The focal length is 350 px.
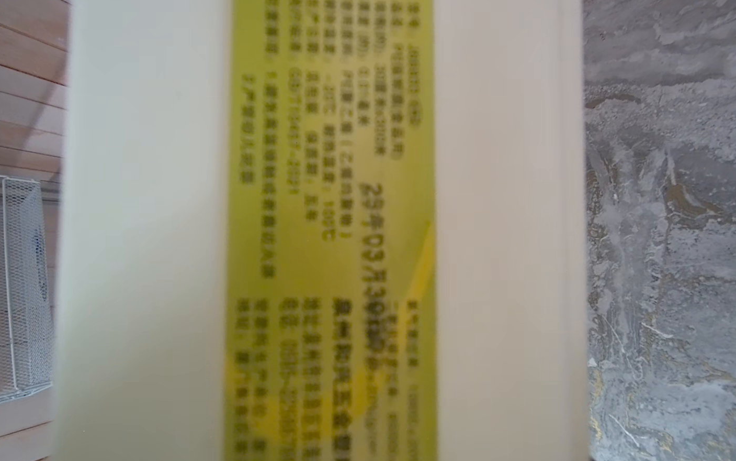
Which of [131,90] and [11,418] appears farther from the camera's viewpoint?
[11,418]

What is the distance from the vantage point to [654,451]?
0.233m

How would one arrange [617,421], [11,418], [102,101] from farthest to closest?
[11,418]
[617,421]
[102,101]

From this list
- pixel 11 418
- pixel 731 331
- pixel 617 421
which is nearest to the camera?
pixel 731 331

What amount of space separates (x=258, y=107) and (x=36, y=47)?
646 mm

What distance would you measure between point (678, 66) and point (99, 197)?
32.0 cm

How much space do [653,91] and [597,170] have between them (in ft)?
0.186

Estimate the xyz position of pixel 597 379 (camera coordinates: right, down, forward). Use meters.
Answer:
(0.168, 0.102, 0.254)

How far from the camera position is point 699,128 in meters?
0.226

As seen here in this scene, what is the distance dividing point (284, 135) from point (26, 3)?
603 millimetres

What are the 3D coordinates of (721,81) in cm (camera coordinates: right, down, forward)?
(22.2, -8.7, 22.1)

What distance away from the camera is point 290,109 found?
5.2cm

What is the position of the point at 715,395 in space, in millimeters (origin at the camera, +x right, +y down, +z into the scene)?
(219, 97, 217)

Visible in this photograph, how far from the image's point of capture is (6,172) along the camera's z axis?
23.24 inches

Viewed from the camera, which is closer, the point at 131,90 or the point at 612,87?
the point at 131,90

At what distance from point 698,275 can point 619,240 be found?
47 millimetres

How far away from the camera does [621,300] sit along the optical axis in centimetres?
24.6

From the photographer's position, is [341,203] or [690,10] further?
[690,10]

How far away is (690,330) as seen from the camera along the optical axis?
225 mm

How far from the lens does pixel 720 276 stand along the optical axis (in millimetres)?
218

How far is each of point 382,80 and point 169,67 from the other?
1.22 inches

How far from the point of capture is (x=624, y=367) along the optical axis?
0.801ft

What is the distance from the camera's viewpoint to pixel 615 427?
0.246 m
